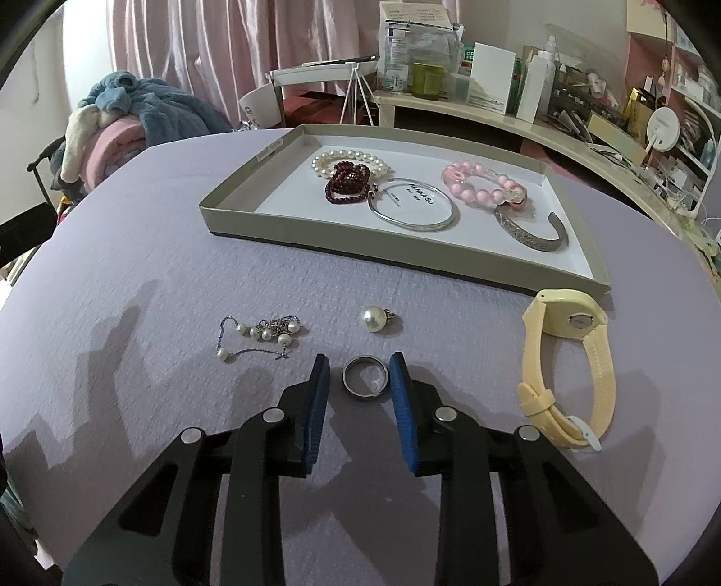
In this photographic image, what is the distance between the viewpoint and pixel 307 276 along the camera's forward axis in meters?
0.168

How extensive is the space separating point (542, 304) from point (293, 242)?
6.04 inches

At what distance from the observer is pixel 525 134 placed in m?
0.475

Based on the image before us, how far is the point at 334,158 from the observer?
0.883 ft

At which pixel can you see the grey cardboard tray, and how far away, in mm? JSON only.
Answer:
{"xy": [360, 253], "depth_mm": 171}

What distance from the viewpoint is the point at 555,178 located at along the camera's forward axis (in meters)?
0.228

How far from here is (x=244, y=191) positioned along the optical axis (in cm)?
22.0

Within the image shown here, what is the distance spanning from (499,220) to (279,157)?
225mm

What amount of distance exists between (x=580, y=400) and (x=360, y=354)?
12.8cm

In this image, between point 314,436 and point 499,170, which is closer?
point 314,436

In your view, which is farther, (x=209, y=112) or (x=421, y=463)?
(x=209, y=112)

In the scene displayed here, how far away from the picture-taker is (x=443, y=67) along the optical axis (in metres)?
0.489

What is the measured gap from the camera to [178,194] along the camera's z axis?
25.4 cm

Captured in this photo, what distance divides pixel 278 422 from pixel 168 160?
1.572ft

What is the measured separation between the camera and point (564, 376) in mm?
120

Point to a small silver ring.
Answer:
[365, 377]

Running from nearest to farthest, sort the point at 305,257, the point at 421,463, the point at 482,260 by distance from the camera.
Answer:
1. the point at 421,463
2. the point at 482,260
3. the point at 305,257

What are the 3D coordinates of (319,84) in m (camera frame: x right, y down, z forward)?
(-0.141, -0.726, 0.758)

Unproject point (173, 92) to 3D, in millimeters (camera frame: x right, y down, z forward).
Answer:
(-756, -817, 709)
